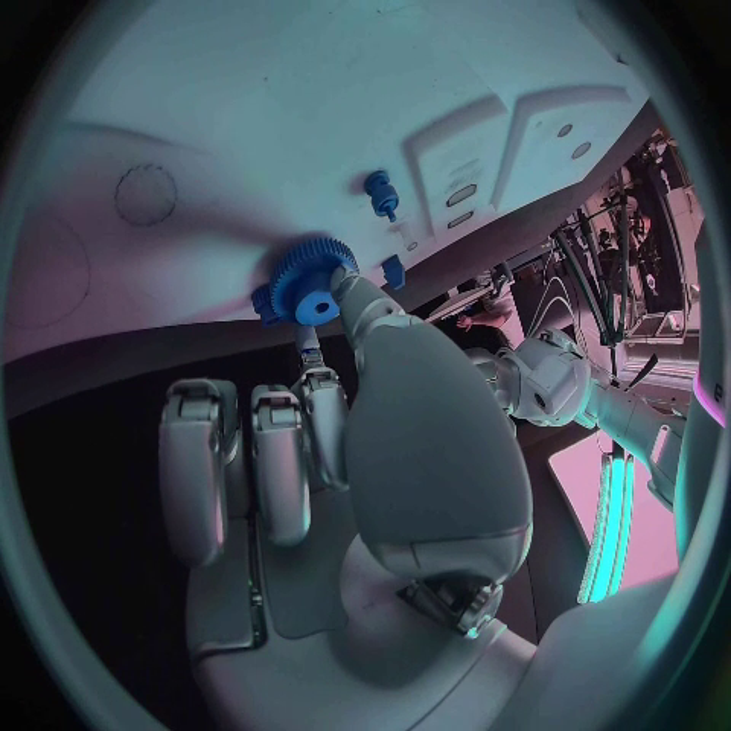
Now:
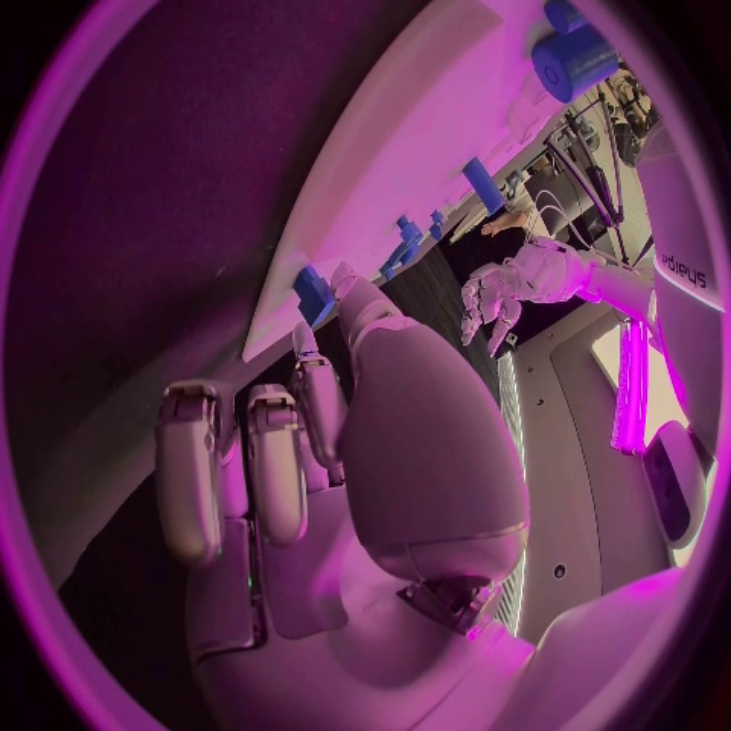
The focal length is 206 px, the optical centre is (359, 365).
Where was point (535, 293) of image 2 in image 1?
[543, 413]
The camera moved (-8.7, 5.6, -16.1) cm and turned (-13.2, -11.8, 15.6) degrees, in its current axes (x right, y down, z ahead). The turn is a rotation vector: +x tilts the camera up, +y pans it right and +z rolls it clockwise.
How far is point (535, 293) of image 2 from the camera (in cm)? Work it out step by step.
In image 1: (543, 413)
Lens distortion: too large to triangulate
Depth ~ 28.8 cm
